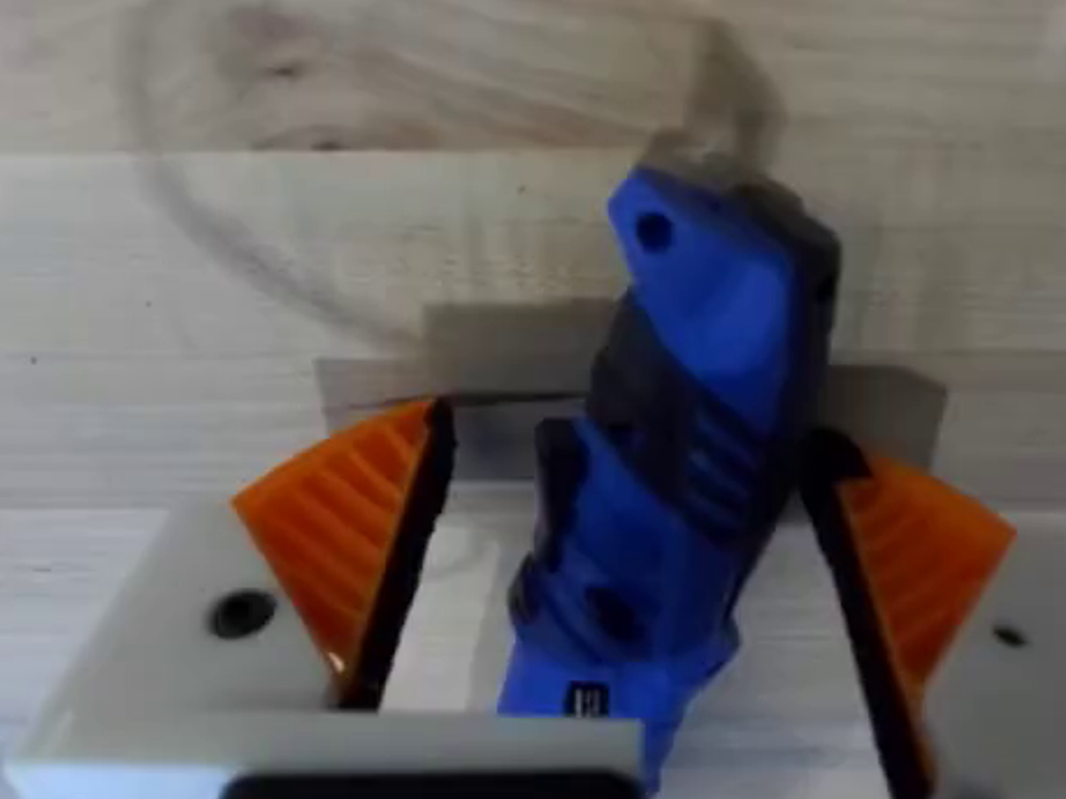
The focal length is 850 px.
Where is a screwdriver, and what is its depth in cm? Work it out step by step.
Location: (679, 461)
Edge pixels: (535, 433), (780, 511)
Size in the image = √((780 - 535)² + (511 - 433)²) = 257 px
Actual size ≈ 5.4 cm
Distance = focal length · actual size / size in the image = 850 · 5.4 / 257 = 17.9 cm
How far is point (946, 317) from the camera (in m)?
0.184
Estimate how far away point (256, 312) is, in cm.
18.8
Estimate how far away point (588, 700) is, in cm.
20.1
